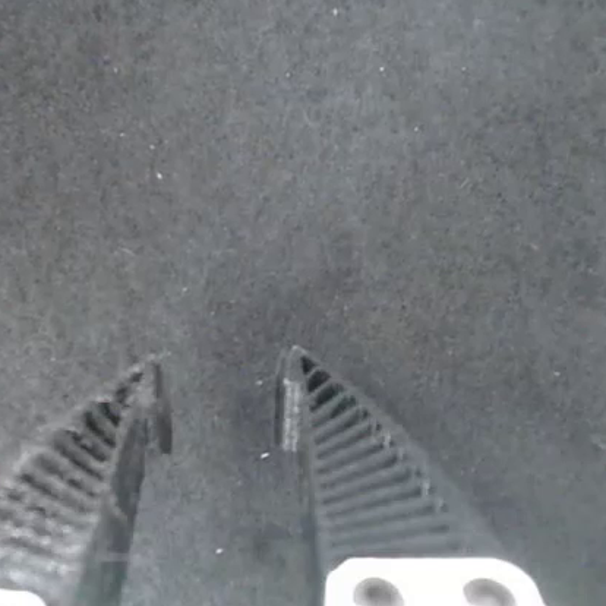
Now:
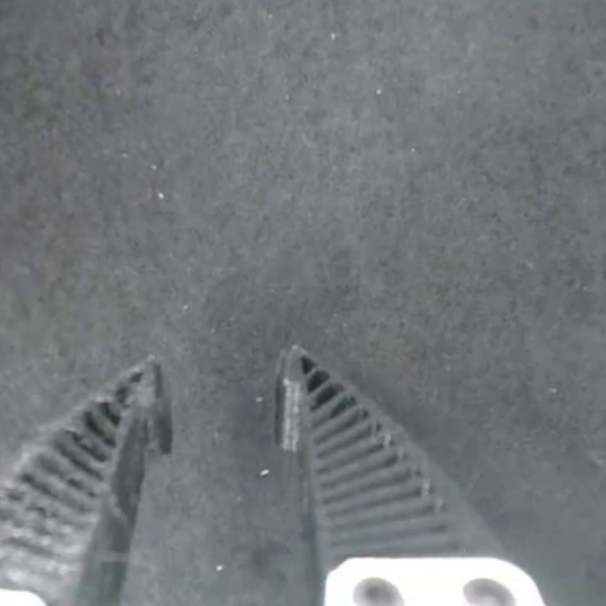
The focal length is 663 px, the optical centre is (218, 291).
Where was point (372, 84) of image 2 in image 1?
[375, 61]
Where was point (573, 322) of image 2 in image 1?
[577, 305]
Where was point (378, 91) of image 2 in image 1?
[381, 69]
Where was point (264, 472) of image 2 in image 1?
[264, 455]
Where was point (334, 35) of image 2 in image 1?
[336, 11]
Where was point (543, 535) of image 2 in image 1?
[545, 518]
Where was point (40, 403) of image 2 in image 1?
[38, 386]
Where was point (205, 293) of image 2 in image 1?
[205, 275]
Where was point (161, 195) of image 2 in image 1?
[160, 175]
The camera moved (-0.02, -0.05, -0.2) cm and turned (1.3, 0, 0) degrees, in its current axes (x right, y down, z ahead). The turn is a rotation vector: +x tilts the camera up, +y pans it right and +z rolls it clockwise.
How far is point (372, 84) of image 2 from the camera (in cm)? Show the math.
Same point in image 1: (375, 61)
Lens distortion: small
With the camera's turn undone = (375, 61) rotated by (-1.3, 0, 0) degrees = (374, 78)
Shift in y = 78 - 84 = -6 px, too small to triangulate
Depth by eye ~ 14.0 cm
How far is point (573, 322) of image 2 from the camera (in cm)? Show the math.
Same point in image 1: (577, 305)
Lens distortion: small
With the camera's turn undone = (577, 305) rotated by (-1.3, 0, 0) degrees = (577, 320)
Shift in x = 577 - 573 = 4 px, too small to triangulate
Depth by eye ~ 13.8 cm
